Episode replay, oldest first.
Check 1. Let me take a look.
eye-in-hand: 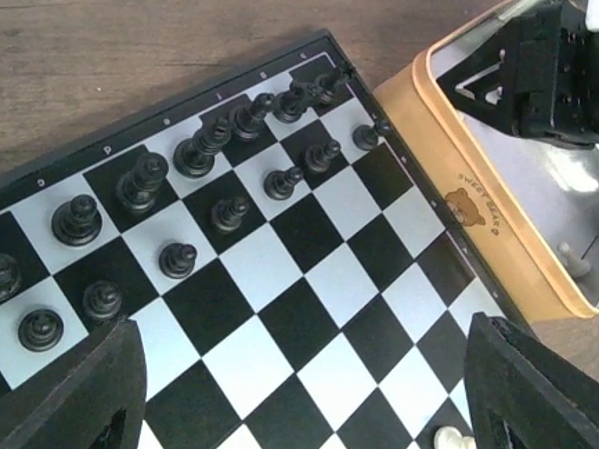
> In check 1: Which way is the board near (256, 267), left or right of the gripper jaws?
Left
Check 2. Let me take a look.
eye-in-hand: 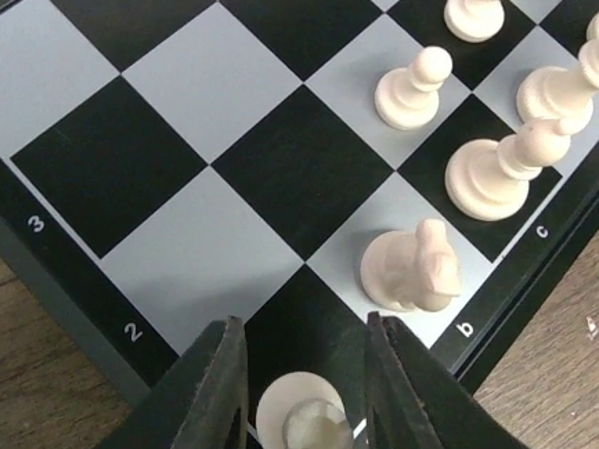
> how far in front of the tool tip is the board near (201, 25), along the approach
67 mm
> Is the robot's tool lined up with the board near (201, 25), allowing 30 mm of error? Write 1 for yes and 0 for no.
0
